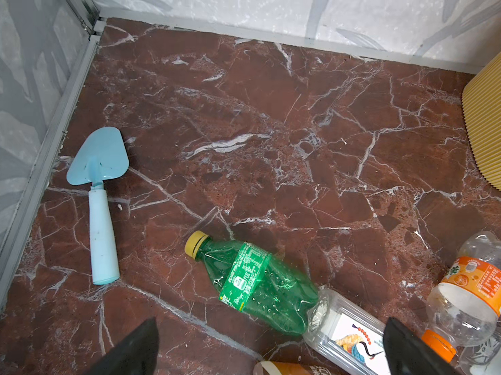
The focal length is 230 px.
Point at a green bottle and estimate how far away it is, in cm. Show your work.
Pixel: (259, 285)
Endpoints: (185, 246), (308, 309)
Apparent size = sqrt((308 - 185)^2 + (309 - 246)^2) = 138 px
True size ≈ 15.1 cm
Depth = focal length * true size / apparent size = 230 * 15.1 / 138 = 25.2 cm
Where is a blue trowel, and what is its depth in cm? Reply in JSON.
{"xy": [101, 163], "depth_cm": 28.2}
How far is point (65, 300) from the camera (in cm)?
26.7
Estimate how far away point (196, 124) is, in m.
0.336
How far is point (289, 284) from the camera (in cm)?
24.6
